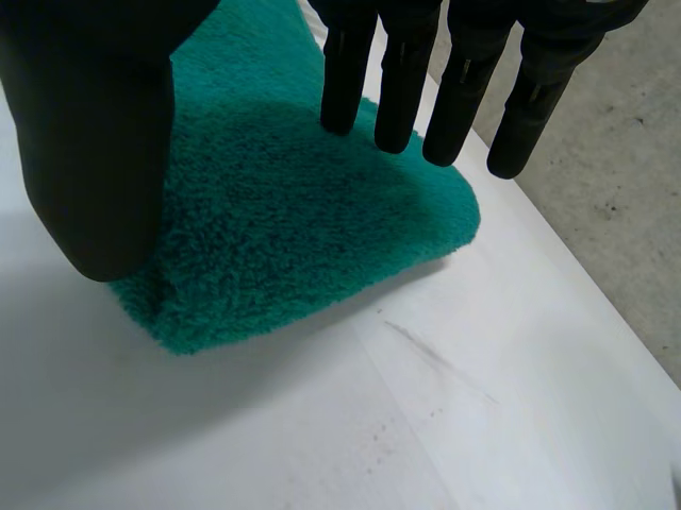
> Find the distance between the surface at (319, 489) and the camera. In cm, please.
~12.3 centimetres
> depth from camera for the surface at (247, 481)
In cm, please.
~11.1 centimetres
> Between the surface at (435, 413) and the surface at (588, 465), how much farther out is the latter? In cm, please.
~6.3 centimetres
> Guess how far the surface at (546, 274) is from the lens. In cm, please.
~42.6 centimetres
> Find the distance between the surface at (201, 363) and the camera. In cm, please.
~12.6 centimetres
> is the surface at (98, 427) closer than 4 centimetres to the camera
no
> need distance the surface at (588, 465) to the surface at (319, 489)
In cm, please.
~19.8 centimetres
